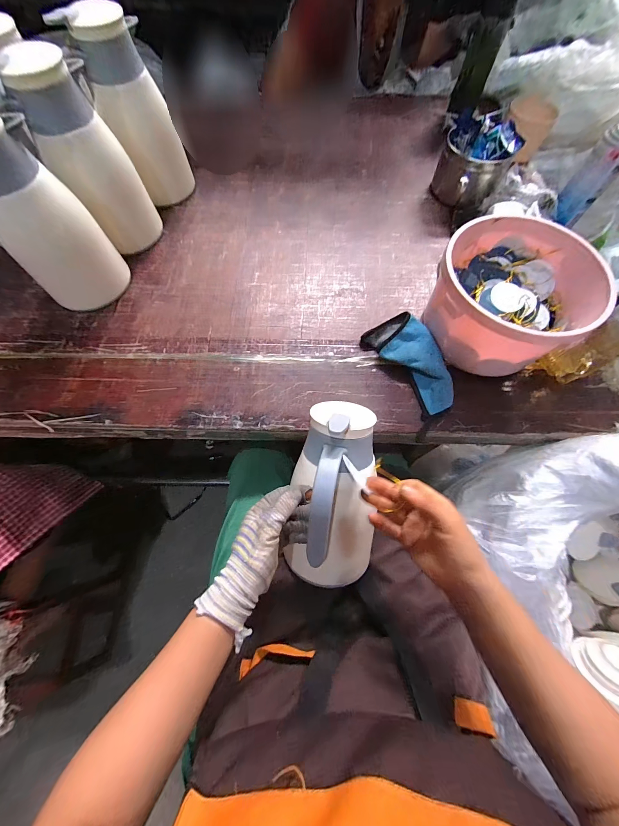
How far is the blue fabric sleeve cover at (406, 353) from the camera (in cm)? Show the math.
Edge pixels: (372, 328), (451, 407)
Real size: about 18.5 cm
Size in pixels = sqrt((451 - 372)^2 + (407 - 328)^2) = 112 px
Focal length: about 310 px
Depth = focal length * real size / size in pixels = 310 * 18.5 / 112 = 51.2 cm
